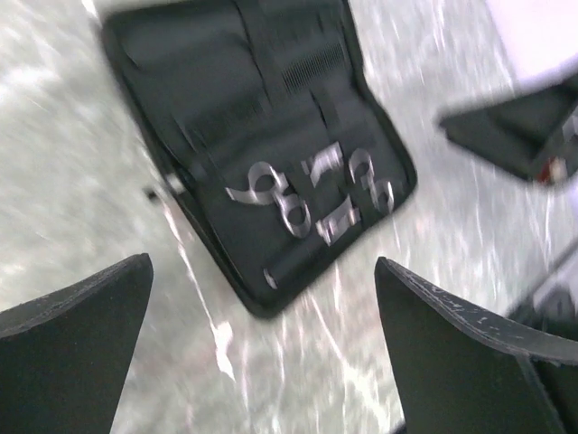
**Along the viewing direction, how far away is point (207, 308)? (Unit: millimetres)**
241 millimetres.

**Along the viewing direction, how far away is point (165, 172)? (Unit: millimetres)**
245 millimetres.

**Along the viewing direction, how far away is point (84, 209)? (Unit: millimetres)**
214 millimetres.

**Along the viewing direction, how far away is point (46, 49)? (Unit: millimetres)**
224 millimetres.

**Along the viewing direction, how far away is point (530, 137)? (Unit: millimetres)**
271 millimetres.

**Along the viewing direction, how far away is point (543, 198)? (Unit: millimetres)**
554 millimetres.

